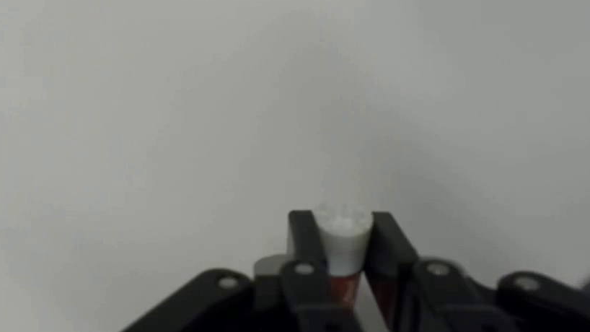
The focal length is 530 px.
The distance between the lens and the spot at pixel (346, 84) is two hundred thirty-four millimetres.
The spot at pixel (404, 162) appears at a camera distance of two hundred thirty-seven millimetres.
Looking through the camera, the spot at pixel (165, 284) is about two hundred thirty-eight millimetres away.
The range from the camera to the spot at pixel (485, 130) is two hundred thirty-seven millimetres.
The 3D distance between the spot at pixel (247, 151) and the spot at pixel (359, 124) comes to fifty millimetres.
